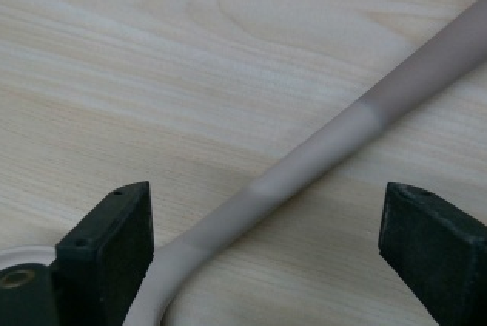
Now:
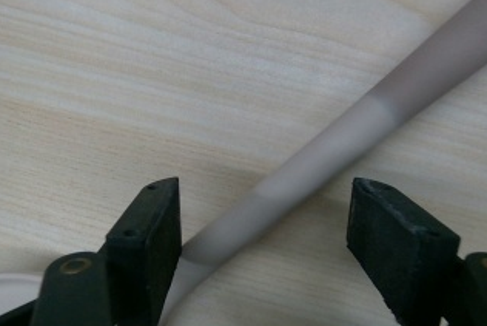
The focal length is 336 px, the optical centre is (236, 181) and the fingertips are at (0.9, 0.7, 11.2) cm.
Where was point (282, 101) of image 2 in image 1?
[285, 106]
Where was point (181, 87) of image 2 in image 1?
[197, 91]
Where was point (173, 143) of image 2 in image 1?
[188, 139]
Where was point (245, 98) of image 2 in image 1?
[253, 102]
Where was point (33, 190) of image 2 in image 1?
[61, 177]
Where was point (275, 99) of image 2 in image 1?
[278, 104]
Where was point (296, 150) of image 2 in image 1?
[296, 149]
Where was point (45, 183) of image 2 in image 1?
[73, 171]
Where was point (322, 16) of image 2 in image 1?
[322, 35]
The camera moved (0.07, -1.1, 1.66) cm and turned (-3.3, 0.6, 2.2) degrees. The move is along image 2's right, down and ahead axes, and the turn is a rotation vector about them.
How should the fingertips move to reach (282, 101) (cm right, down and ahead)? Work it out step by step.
Match in image 1: (285, 106)
Lens distortion: small
With the camera's turn undone = (285, 106) rotated by (3.3, -0.6, -2.2) degrees = (279, 84)
Parallax in y = 84 - 101 = -17 px
Pixels from centre = 84 - 181 = -97 px
Depth = (focal length · move down - pixels from centre · move ahead) / parallax = (336 · (-1.1) - (-97) · 1.66) / (-17) = (-369.6 - (-161.02)) / (-17) = -208.58 / (-17) = 12.3 cm
Right of the camera = (x - centre x) · depth / focal length = (282 - 236) · 12.3 / 336 = 1.7 cm
Down from the camera = (y - centre y) · depth / focal length = (101 - 181) · 12.3 / 336 = -2.9 cm
Offset = (right, down, depth) - fingertips = (1.7, -2.9, 12.3) - (0.9, 0.7, 11.2) = (0.8, -3.6, 1.1) cm
Is that point where the fingertips would close? no
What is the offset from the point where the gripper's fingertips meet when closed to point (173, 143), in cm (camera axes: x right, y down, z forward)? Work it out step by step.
Match in image 1: (188, 139)
Lens distortion: small
With the camera's turn undone = (188, 139) rotated by (3.3, -0.6, -2.2) degrees = (182, 121)
Parallax in y = 121 - 143 = -22 px
Pixels from centre = 121 - 181 = -60 px
Depth = (focal length · move down - pixels from centre · move ahead) / parallax = (336 · (-1.1) - (-60) · 1.66) / (-22) = (-369.6 - (-99.6)) / (-22) = -270 / (-22) = 12.3 cm
Right of the camera = (x - centre x) · depth / focal length = (173 - 236) · 12.3 / 336 = -2.3 cm
Down from the camera = (y - centre y) · depth / focal length = (143 - 181) · 12.3 / 336 = -1.4 cm
Offset = (right, down, depth) - fingertips = (-2.3, -1.4, 12.3) - (0.9, 0.7, 11.2) = (-3.2, -2.1, 1.1) cm
Is that point where the fingertips would close? no
